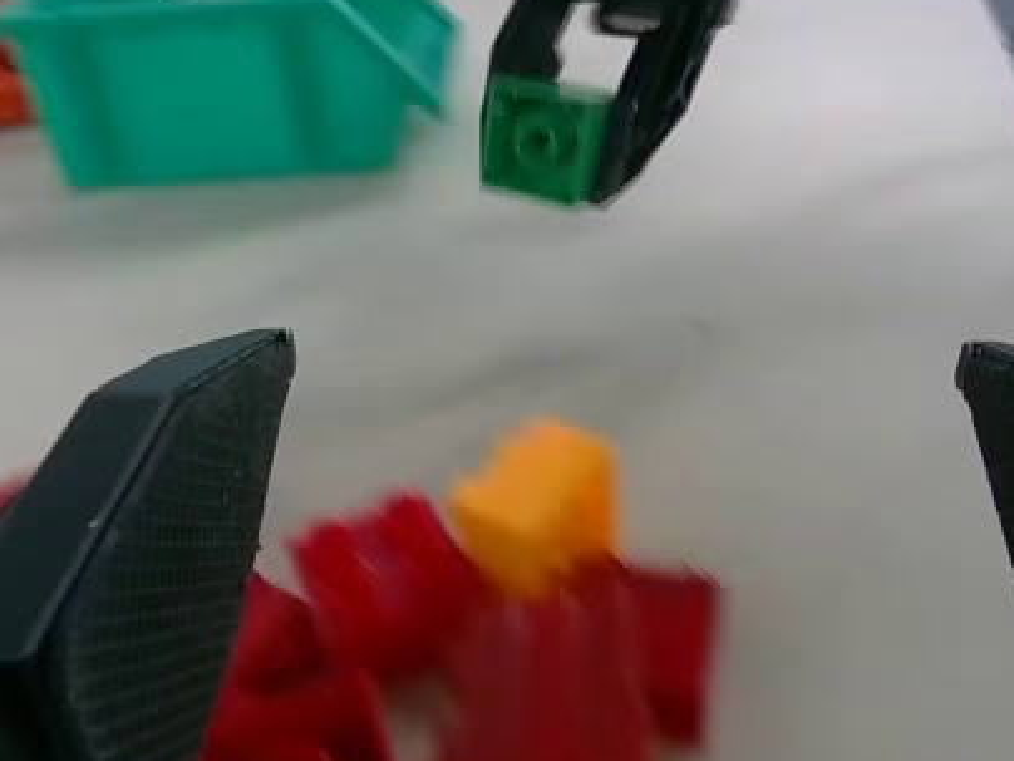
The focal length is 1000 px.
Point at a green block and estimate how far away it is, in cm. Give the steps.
Location: (545, 129)
Edges: (485, 132), (601, 151)
Size in the image = √((601 − 485)² + (151 − 132)²) = 118 px
Physical size ≈ 3.5 cm
Distance = focal length × physical size / size in the image = 1000 × 3.5 / 118 = 29.7 cm
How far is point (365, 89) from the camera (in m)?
0.403
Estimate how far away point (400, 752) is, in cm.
17.5
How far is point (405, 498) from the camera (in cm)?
20.9
